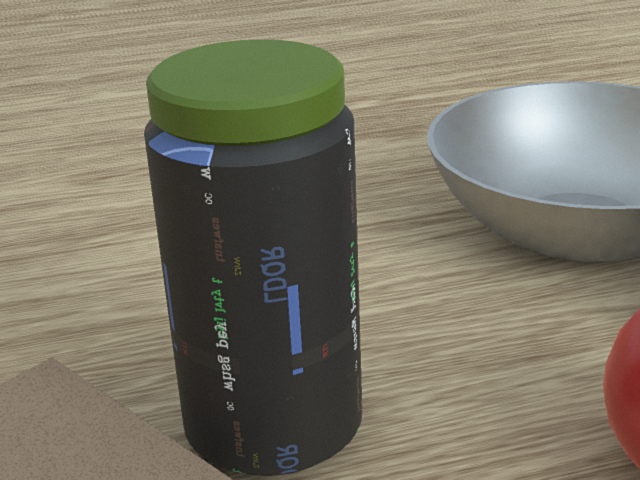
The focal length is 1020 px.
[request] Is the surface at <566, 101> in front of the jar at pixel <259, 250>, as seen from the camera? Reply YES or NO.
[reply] NO
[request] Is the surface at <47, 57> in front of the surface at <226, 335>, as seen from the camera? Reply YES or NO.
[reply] NO
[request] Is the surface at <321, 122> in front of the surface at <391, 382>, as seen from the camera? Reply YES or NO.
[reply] YES
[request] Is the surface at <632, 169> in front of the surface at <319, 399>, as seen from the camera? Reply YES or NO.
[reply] NO
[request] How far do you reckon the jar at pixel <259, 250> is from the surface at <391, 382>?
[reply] ~12.9 cm
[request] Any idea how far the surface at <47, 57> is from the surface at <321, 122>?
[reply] Around 58.6 cm, point to point.
